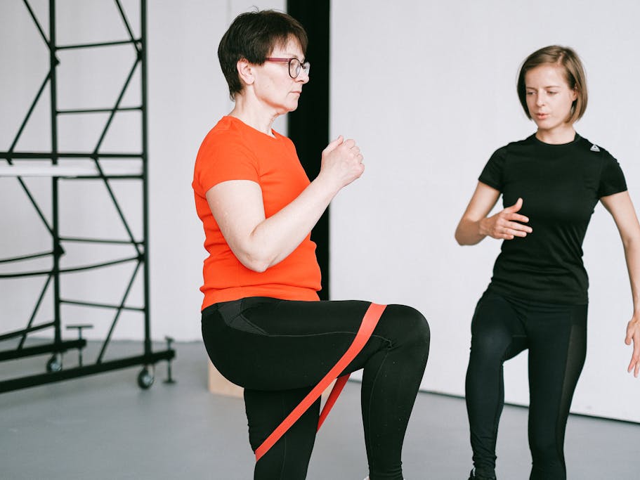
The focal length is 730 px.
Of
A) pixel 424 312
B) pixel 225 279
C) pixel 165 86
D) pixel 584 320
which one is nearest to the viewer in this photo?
pixel 225 279

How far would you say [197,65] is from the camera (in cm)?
545

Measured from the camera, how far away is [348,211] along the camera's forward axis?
4.31 m

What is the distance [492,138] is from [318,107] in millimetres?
1195

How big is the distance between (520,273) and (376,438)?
0.98 meters

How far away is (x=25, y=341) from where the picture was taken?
5.43 m

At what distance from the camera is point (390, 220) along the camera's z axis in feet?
13.6

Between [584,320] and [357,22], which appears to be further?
[357,22]

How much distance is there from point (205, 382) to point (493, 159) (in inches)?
98.2

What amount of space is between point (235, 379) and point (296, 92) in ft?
2.28

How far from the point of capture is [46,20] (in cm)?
560

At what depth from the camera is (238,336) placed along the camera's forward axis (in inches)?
63.0

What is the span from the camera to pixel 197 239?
553 cm

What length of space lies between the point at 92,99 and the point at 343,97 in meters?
2.23

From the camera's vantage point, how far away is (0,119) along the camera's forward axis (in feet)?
18.5

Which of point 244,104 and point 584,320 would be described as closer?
point 244,104

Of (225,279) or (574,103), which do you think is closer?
(225,279)

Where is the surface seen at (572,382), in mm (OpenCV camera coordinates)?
(774, 438, 2241)

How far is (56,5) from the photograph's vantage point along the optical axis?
5522 mm

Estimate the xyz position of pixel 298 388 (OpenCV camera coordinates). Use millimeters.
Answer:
(-51, 361, 1783)

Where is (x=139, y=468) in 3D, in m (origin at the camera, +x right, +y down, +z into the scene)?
(-0.72, 0.91, 2.93)

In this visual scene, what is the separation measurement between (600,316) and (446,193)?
1008 mm

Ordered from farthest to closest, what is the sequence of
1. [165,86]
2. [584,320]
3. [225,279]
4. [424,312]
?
[165,86], [424,312], [584,320], [225,279]
